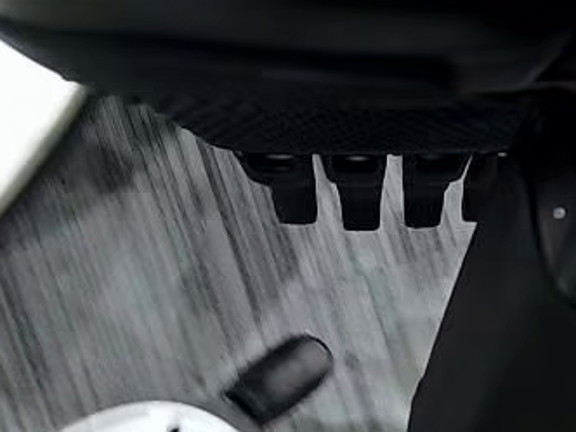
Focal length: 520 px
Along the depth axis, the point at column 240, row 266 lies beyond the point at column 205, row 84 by 22.1 in.
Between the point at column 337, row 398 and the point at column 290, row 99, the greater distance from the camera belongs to the point at column 337, row 398.
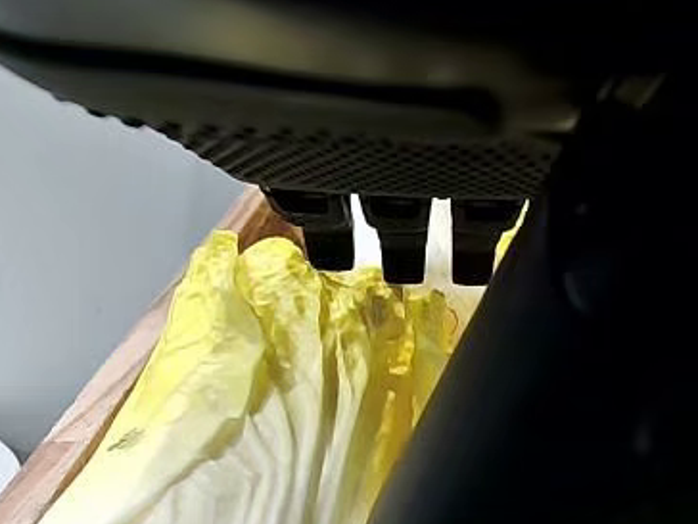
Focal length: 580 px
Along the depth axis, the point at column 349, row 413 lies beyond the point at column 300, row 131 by 2.4 in.
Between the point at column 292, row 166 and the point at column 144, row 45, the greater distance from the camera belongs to the point at column 292, row 166.
